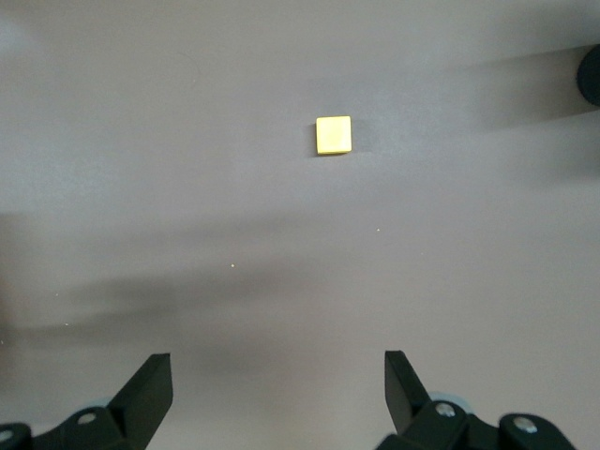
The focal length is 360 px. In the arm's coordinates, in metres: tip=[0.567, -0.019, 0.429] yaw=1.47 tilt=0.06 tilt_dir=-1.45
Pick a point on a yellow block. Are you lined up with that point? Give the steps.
Yellow block: at (334, 135)
Going straight down, the gripper lands at: (307, 230)
Gap right in the picture ≈ 0.040 m
Gap up in the picture ≈ 0.141 m
Picture right, in the arm's axes = (cos(yaw), sin(yaw)) = (cos(1.47), sin(1.47)) = (0.101, 0.995)
Picture up, in the arm's axes = (-sin(yaw), cos(yaw)) = (-0.995, 0.101)
Move = gap right * picture right + gap up * picture up = 0.040 * (0.101, 0.995) + 0.141 * (-0.995, 0.101) = (-0.136, 0.054) m
Target = tip + move = (0.567, -0.019) + (-0.136, 0.054) = (0.431, 0.035) m
Distance to move = sqrt((-0.136)^2 + 0.054^2) = 0.146 m
Lined up (within 0.02 m)? 0.146 >= 0.02, so no
